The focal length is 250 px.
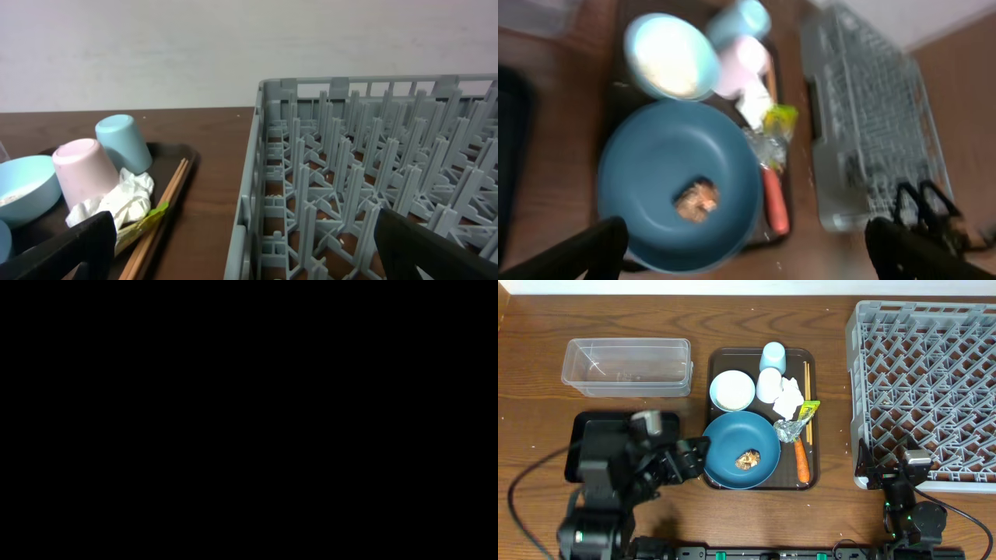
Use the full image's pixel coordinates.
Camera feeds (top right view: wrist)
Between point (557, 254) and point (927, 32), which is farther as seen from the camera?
point (927, 32)

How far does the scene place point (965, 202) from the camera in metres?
0.773

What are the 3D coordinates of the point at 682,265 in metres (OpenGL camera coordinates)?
(-0.074, -0.140, -0.282)

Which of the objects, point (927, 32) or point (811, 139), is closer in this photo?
point (811, 139)

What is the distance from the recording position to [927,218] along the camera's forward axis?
33.0 centimetres

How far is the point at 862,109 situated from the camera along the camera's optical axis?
0.619 meters

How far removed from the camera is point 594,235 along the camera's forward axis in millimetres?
75

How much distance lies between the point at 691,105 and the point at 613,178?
0.403ft

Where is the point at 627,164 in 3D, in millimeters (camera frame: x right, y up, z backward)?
(-142, -28, -294)

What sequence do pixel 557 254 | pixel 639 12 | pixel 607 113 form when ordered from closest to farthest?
pixel 557 254
pixel 607 113
pixel 639 12

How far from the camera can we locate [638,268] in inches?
11.11

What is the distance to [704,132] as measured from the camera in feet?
1.152

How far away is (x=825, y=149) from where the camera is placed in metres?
0.509

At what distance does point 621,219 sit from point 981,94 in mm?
1041

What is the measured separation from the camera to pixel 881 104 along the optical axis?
2.244 feet

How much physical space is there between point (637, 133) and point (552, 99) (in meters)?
0.094

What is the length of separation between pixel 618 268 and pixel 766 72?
449 mm

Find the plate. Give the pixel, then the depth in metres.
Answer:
(653,155), 0.319 metres
